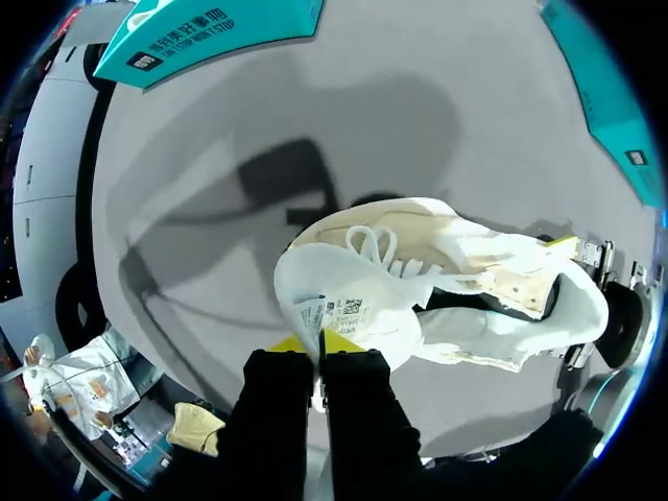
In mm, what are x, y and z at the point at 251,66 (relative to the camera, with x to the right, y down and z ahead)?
(-93, -227, 191)

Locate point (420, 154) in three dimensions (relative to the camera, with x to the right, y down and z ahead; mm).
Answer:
(86, -87, 176)

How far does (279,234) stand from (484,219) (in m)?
0.207

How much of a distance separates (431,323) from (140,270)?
457 mm

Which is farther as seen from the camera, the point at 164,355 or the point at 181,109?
the point at 164,355

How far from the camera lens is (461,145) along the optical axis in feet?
0.539

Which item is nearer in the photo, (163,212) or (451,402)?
(451,402)

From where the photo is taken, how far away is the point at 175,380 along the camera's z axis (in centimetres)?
34.4

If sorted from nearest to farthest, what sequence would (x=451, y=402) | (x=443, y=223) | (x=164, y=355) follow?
(x=443, y=223), (x=451, y=402), (x=164, y=355)

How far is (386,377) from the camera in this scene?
0.233ft

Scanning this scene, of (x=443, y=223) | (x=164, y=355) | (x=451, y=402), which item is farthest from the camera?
(x=164, y=355)

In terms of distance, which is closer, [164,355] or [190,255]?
[190,255]

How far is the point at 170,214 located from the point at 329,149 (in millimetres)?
236

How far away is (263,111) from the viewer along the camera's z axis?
0.656 feet

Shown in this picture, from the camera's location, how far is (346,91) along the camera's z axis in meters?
0.178

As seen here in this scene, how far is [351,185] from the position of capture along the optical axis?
7.73 inches

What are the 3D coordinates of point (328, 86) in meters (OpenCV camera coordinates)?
(0.002, -0.167, 0.181)

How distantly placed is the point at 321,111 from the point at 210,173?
0.148m

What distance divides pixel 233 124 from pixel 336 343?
9.75 inches

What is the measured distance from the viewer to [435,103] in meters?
0.161

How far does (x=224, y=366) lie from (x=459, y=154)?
0.408 metres

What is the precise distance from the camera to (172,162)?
0.787 feet

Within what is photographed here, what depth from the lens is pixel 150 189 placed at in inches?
10.21
